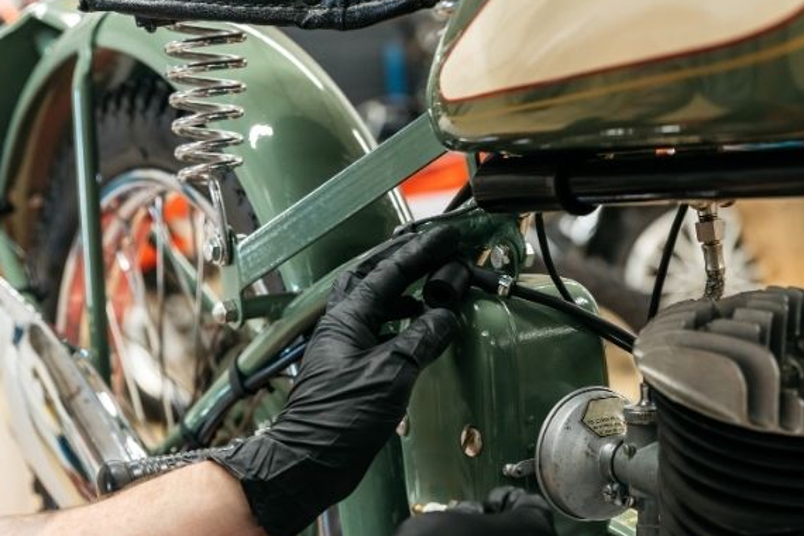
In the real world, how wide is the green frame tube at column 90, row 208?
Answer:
about 0.6 inches
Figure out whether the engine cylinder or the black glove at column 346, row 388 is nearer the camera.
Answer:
the engine cylinder
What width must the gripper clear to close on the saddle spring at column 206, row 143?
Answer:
about 1.6 inches
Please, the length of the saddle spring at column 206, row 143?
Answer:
about 8.9 inches
